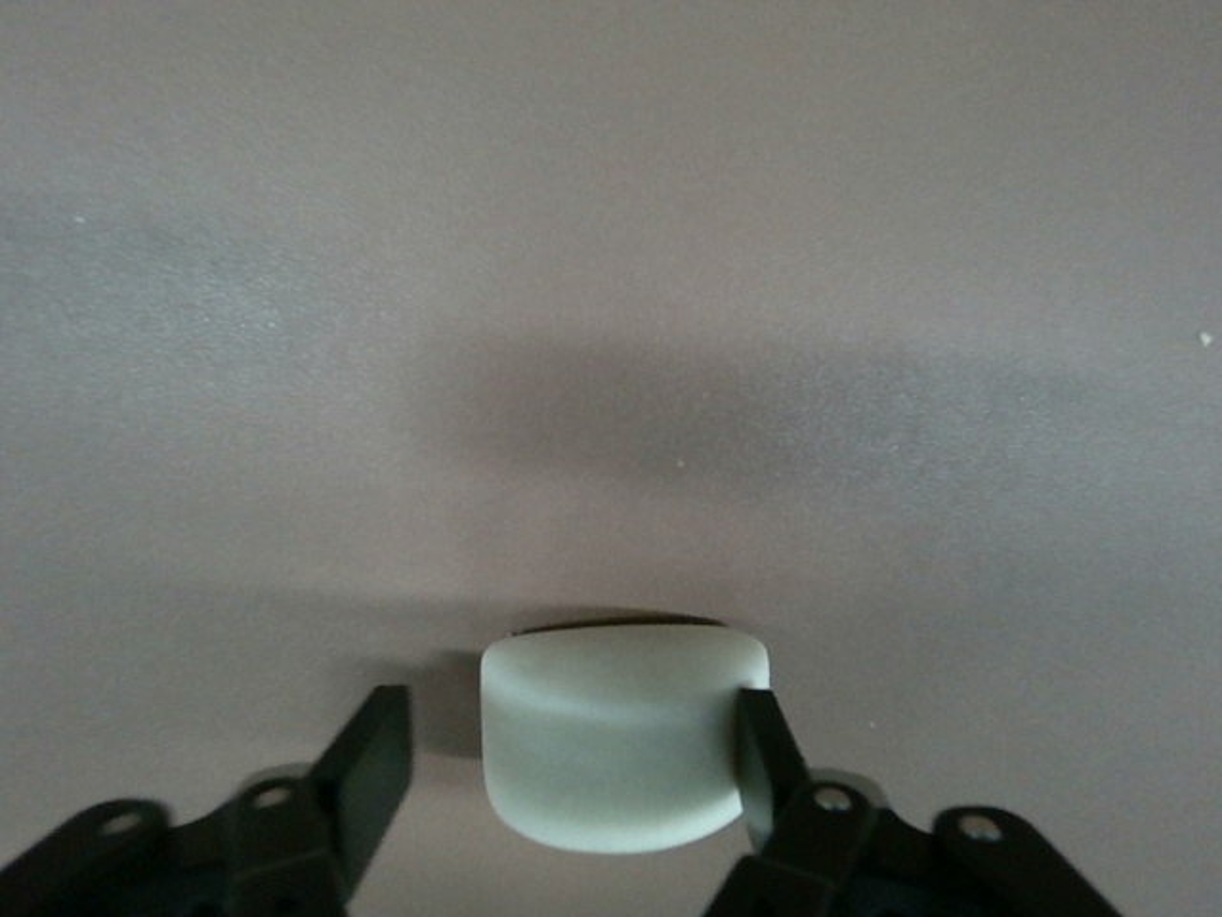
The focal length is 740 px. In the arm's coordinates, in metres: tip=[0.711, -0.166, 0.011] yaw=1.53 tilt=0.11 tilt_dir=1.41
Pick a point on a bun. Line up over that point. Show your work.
Bun: at (615, 738)
Where the gripper would land: (570, 746)
Error right in the image ≈ 0.008 m
Error up in the image ≈ 0.012 m
Image right, in the arm's axes = (cos(yaw), sin(yaw)) = (cos(1.53), sin(1.53)) = (0.041, 0.999)
Image up, in the arm's axes = (-sin(yaw), cos(yaw)) = (-0.999, 0.041)
Move = error right · image right + error up · image up = 0.008 · (0.041, 0.999) + 0.012 · (-0.999, 0.041) = (-0.012, 0.008) m
Target = tip + move = (0.711, -0.166) + (-0.012, 0.008) = (0.699, -0.158) m
Length of the move = √((-0.012)² + 0.008²) = 0.014 m
Lined up to begin with (within 0.02 m)? 0.014 < 0.02, so yes
